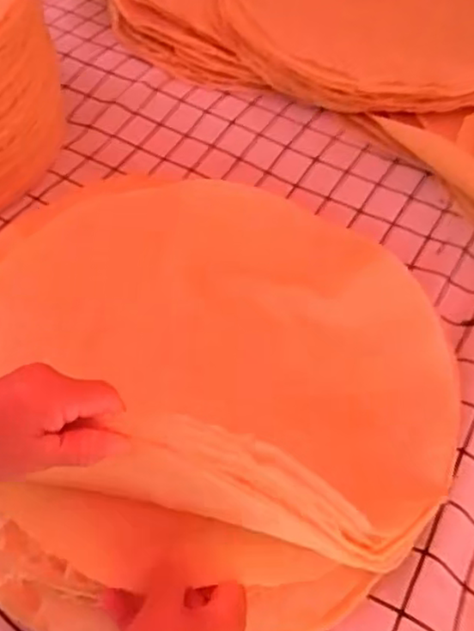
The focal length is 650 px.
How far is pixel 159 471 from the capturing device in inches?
15.31

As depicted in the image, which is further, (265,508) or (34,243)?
(34,243)

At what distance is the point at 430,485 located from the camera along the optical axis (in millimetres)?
457

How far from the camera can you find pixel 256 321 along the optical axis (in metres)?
0.53

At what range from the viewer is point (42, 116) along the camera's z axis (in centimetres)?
60.2

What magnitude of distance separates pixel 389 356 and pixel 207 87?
39.1 cm

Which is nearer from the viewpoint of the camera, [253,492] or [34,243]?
[253,492]

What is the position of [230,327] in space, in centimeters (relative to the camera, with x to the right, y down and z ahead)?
(-0.7, 0.9, 52.5)

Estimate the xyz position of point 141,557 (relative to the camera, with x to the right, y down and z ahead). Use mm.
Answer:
(-61, 149, 408)

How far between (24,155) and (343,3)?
0.45m

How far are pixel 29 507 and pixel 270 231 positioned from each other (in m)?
0.30

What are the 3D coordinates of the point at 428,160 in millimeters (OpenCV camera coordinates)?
(176, -147, 634)

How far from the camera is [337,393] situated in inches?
19.62

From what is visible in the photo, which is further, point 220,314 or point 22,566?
point 220,314

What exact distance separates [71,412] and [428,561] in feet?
0.82

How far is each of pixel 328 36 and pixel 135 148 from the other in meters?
0.28

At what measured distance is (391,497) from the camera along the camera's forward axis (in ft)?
1.43

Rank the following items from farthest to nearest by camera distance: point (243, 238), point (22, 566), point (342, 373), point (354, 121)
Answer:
point (354, 121) → point (243, 238) → point (342, 373) → point (22, 566)

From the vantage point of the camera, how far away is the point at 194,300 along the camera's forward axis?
533 mm

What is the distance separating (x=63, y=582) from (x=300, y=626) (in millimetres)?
148

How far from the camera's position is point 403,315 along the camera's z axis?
0.53m

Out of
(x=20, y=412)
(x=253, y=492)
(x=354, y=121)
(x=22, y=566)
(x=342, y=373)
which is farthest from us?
(x=354, y=121)

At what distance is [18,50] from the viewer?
20.46 inches
